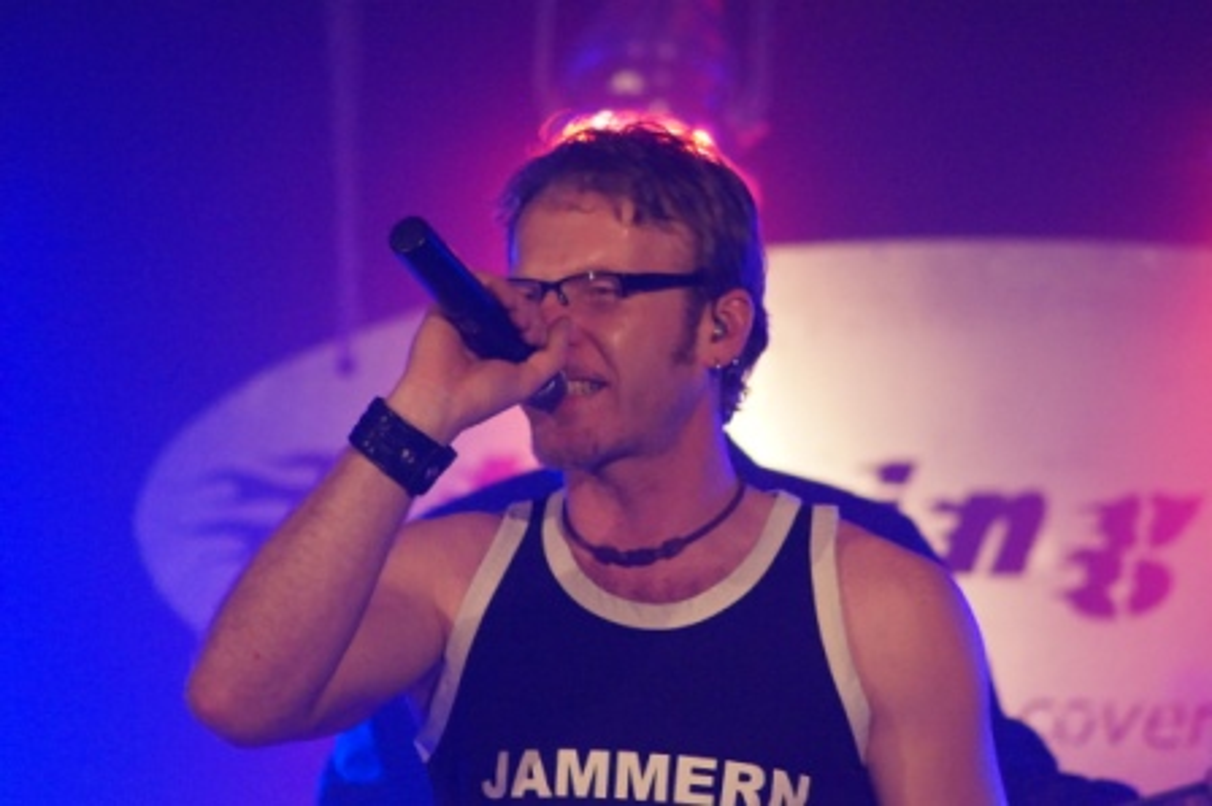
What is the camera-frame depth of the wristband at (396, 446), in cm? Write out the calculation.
Edges: (358, 420), (439, 477)
Physical size parallel to the image plane ≈ 7.0 cm
Size in pixels = √((439 − 358)² + (477 − 420)²) = 99 px
Focal length ≈ 10490 px
Depth = focal length × physical size ÷ size in pixels = 10490 × 7.0 ÷ 99 = 741.7 cm
